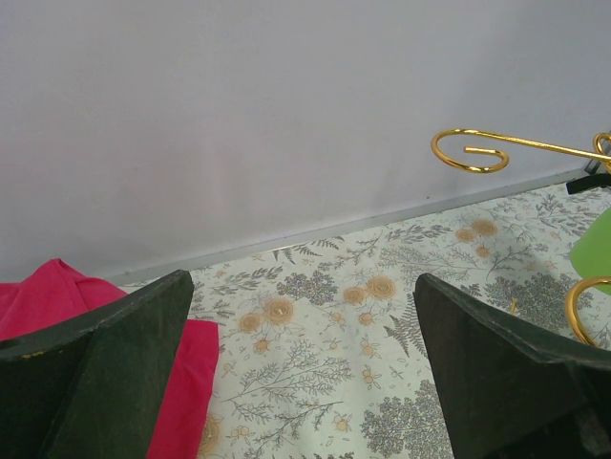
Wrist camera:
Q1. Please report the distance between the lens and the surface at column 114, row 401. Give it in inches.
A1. Looks like 3.6 in.

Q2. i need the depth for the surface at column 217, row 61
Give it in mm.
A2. Looks like 391 mm.

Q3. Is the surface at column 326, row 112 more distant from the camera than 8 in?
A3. yes

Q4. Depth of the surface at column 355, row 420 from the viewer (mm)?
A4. The surface at column 355, row 420 sits about 404 mm away.

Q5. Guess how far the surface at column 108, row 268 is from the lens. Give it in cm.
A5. That's 55.3 cm.

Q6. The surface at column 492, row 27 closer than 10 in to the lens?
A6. no

